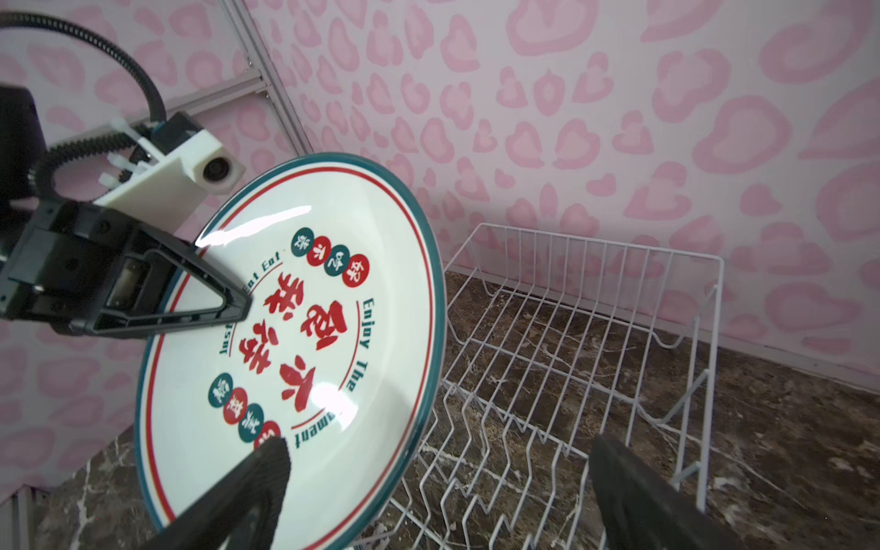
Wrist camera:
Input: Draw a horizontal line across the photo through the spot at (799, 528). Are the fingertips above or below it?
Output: above
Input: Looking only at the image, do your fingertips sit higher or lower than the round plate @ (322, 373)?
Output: lower
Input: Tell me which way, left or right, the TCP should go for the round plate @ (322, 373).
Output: left
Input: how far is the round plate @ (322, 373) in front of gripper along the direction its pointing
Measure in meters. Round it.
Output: 0.06
